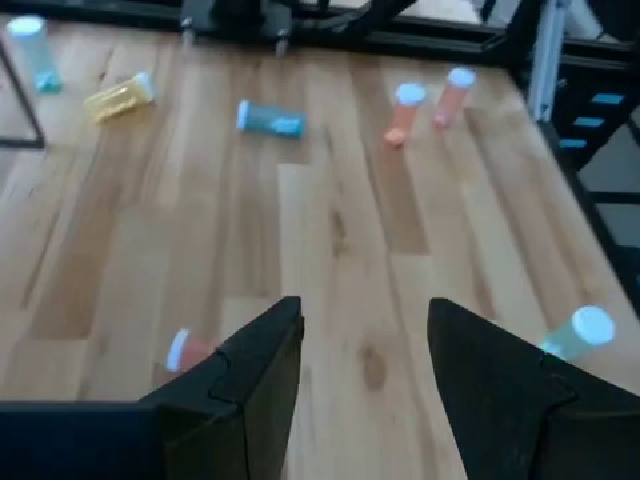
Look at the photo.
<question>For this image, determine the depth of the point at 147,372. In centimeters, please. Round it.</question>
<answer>29</answer>
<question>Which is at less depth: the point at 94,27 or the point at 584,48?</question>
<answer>point at 94,27</answer>
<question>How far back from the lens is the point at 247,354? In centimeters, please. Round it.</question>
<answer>7</answer>
